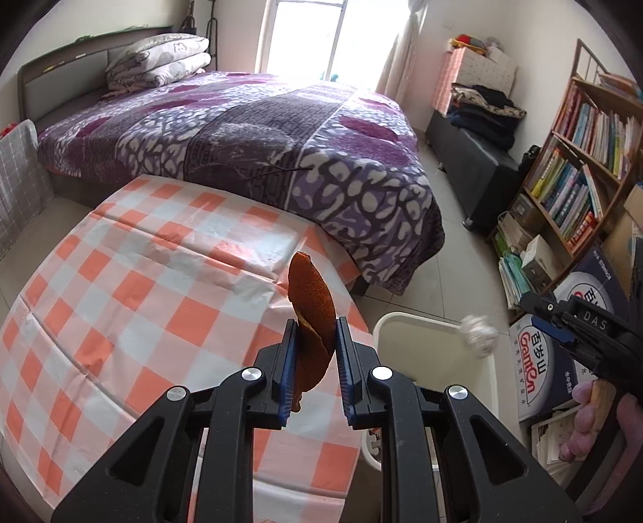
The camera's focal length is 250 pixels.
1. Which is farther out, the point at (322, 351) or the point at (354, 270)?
point at (354, 270)
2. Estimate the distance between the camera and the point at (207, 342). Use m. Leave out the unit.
0.27
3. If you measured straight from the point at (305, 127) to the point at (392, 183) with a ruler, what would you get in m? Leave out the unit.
0.28
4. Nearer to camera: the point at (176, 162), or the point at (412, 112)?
point at (176, 162)
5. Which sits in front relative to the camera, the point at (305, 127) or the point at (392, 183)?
point at (392, 183)
